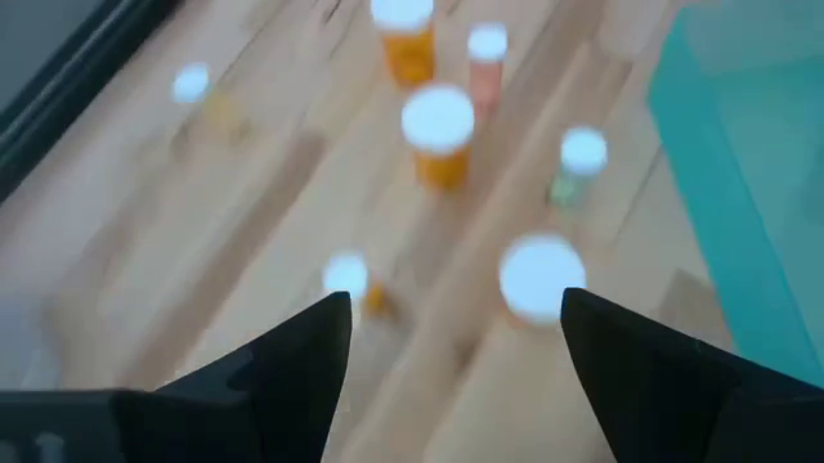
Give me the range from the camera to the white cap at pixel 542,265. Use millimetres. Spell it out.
two hundred twenty-six millimetres

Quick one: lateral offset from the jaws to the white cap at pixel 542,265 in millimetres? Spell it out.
right: fifty-eight millimetres

